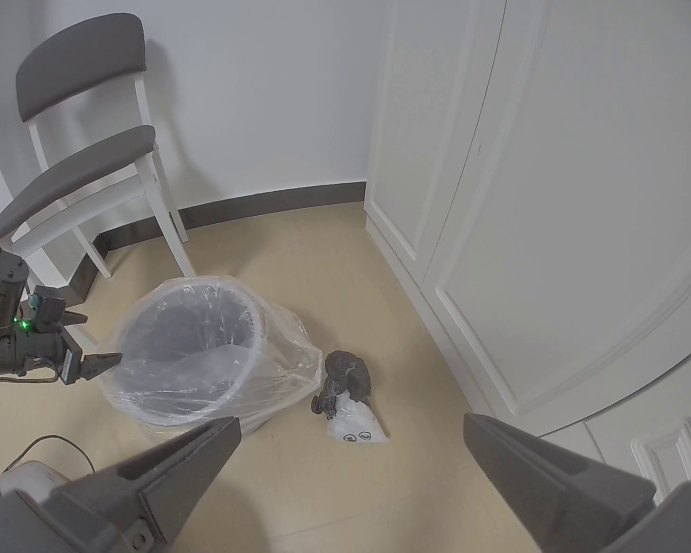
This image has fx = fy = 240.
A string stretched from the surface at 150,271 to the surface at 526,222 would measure 1.02 m.
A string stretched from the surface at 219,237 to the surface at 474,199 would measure 0.84 m.
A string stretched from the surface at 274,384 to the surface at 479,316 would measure 0.36 m.
